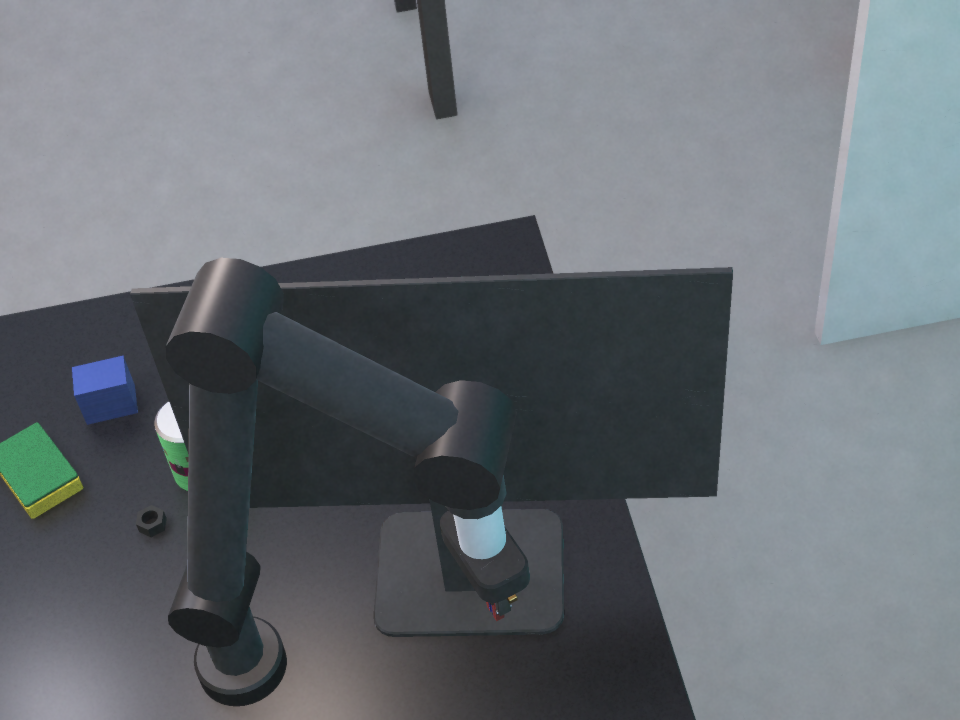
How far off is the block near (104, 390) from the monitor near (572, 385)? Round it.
72 cm
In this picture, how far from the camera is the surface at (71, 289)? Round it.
307 cm
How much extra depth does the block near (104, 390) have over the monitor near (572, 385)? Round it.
43 cm
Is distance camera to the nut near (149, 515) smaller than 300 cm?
Yes
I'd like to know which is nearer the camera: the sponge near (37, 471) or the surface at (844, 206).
The sponge near (37, 471)
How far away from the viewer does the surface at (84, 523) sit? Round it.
185 cm
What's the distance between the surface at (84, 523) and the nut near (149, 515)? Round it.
8 cm
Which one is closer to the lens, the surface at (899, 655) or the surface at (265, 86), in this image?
The surface at (899, 655)
